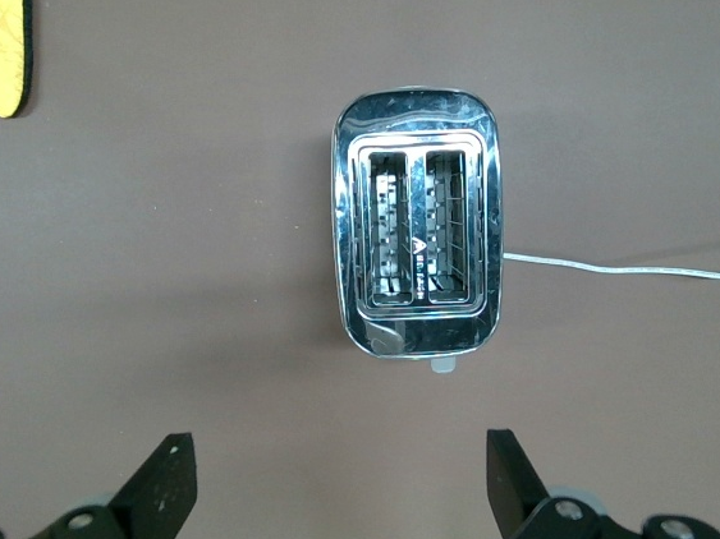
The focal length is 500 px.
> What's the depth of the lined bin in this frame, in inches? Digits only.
no lined bin in this image
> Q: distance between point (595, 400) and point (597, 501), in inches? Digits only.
5.7
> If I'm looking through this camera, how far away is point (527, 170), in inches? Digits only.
24.2
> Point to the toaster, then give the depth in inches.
(417, 239), 17.7 in
